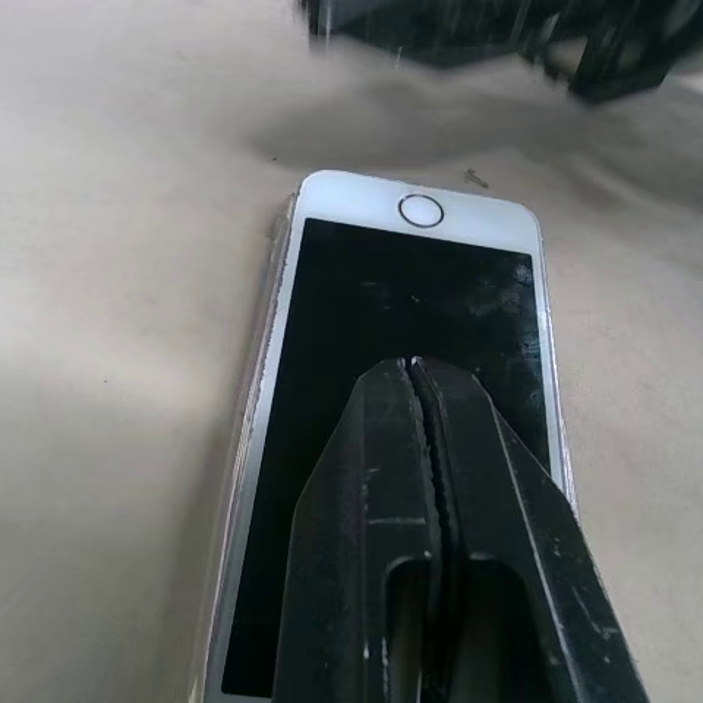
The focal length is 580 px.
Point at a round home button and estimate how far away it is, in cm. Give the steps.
Position in the image: (422, 211)
Edge pixels: (400, 211), (443, 211)
Size in the image = 443 - 400 = 43 px
Physical size ≈ 1.0 cm
Depth = focal length * physical size / size in the image = 580 * 1.0 / 43 = 13.5 cm
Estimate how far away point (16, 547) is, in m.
0.094
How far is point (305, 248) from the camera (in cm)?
12.4
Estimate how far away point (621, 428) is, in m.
0.125
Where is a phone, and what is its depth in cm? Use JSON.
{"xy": [393, 270], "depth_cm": 12.4}
